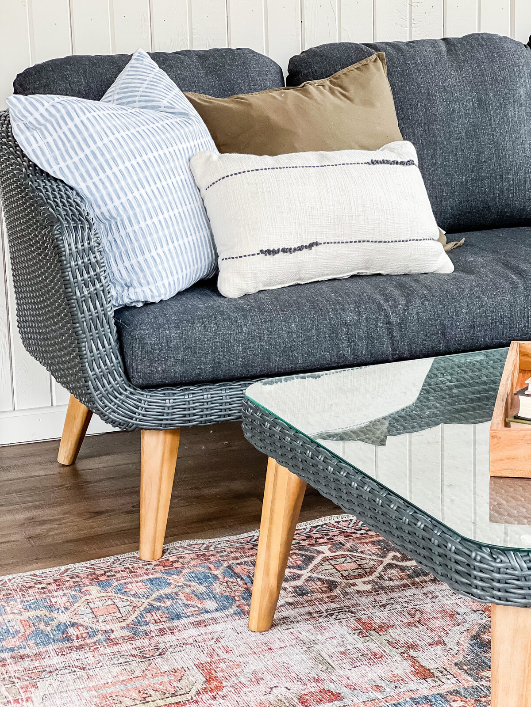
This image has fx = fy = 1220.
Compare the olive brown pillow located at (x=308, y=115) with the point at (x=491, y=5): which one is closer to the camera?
The olive brown pillow located at (x=308, y=115).
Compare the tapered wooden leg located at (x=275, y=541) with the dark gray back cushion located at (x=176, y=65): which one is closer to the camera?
The tapered wooden leg.
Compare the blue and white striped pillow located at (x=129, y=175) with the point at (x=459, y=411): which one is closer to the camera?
The point at (x=459, y=411).
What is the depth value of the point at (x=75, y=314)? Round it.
2.2 m.
